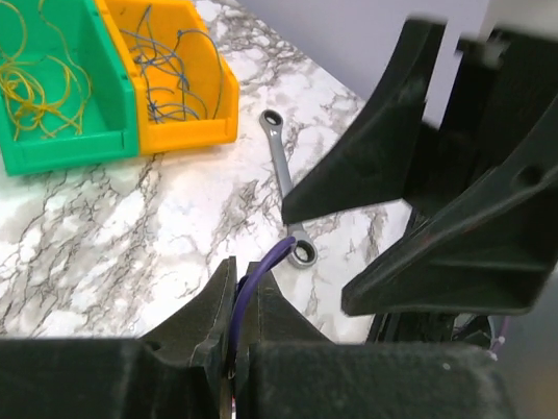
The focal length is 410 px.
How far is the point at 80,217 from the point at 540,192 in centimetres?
36.7

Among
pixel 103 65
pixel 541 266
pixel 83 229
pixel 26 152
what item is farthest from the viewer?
pixel 103 65

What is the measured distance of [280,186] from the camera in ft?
1.687

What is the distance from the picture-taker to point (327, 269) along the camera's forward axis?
485mm

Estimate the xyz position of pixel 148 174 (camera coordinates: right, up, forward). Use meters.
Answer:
(-0.143, 0.038, 0.441)

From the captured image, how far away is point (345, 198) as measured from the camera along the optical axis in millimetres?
229

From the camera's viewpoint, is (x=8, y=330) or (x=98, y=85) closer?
(x=8, y=330)

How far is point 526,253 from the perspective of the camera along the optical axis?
169mm

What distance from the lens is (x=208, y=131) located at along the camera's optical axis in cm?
45.9

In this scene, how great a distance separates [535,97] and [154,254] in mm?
335

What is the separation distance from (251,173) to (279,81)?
7.67 inches

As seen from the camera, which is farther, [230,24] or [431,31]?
[230,24]

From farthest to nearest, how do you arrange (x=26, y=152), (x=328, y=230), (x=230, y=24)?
(x=230, y=24) > (x=328, y=230) > (x=26, y=152)

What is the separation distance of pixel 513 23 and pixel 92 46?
39.8 cm

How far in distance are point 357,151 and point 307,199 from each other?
36mm

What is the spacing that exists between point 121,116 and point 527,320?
0.603 meters

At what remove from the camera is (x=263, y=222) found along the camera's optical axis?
0.478m

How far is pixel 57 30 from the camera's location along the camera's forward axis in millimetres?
431

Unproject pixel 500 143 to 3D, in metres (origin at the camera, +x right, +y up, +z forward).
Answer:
(0.099, 0.029, 0.185)

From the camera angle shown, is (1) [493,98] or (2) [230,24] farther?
(2) [230,24]

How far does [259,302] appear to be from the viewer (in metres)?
0.100

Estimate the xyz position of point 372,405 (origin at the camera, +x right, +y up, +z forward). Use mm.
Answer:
(7, -15, 31)

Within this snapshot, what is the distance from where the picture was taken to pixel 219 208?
459 mm
